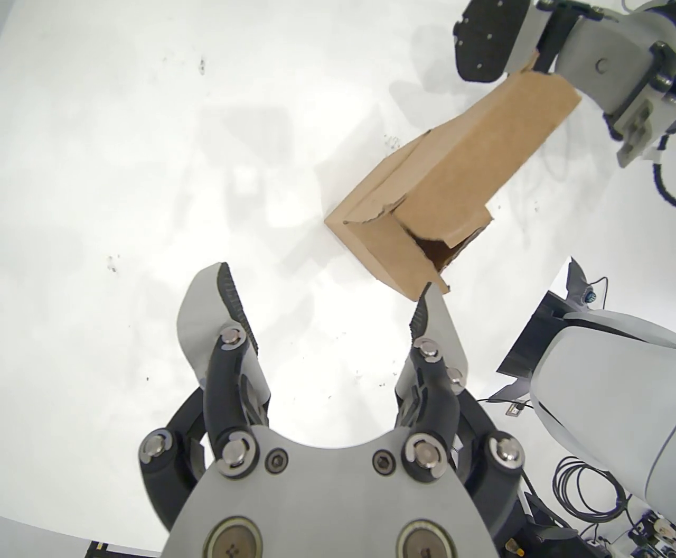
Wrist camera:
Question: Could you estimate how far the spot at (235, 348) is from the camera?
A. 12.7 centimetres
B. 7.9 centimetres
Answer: B

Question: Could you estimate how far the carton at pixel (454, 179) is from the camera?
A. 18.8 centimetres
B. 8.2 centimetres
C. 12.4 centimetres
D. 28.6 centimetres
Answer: C

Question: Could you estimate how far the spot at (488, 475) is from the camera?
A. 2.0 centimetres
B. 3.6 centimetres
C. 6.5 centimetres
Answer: C

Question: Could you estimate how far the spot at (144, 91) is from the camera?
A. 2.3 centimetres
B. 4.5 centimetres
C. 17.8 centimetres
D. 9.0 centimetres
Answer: C

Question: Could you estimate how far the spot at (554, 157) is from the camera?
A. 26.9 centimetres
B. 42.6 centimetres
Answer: A

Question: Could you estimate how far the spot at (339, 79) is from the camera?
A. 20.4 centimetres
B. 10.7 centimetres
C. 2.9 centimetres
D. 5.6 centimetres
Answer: A

